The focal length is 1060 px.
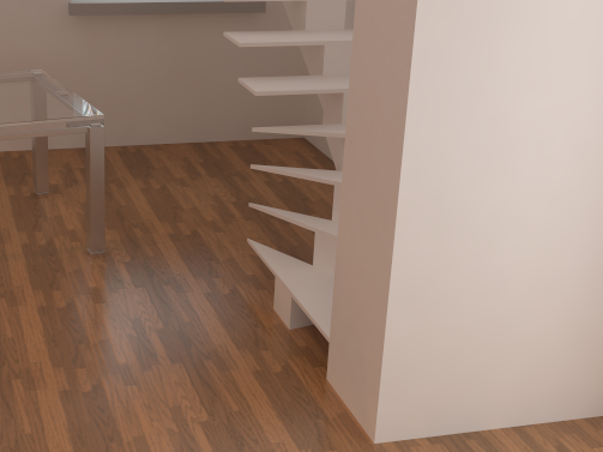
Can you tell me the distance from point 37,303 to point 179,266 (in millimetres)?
814

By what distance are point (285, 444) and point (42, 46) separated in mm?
3974

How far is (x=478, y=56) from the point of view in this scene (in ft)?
11.6

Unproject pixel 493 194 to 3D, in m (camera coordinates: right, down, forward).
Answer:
(0.66, -0.11, 3.74)

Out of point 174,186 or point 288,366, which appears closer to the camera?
point 288,366

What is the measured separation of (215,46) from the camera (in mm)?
7325

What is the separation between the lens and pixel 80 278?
518 cm

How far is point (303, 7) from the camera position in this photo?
18.6 feet

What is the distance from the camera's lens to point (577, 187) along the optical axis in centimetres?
385

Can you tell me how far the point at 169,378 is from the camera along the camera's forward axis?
431 cm

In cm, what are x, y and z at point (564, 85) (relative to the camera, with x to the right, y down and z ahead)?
(88, -47, 368)

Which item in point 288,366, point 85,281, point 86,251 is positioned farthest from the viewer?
point 86,251

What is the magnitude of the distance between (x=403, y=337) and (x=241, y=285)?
1540 mm

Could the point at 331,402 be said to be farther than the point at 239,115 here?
No

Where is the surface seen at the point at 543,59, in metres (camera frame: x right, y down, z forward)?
(0.80, -0.55, 3.62)

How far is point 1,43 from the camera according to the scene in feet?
22.4

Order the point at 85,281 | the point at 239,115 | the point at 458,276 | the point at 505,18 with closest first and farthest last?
the point at 505,18 < the point at 458,276 < the point at 85,281 < the point at 239,115

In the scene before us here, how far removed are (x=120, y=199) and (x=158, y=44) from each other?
1.40 meters

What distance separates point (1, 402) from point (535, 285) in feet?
6.75

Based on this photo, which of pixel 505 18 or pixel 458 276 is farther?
pixel 458 276

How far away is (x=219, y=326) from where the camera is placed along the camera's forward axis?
15.7 feet

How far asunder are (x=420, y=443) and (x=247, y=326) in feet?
3.66

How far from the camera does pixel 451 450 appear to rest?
3.96 m
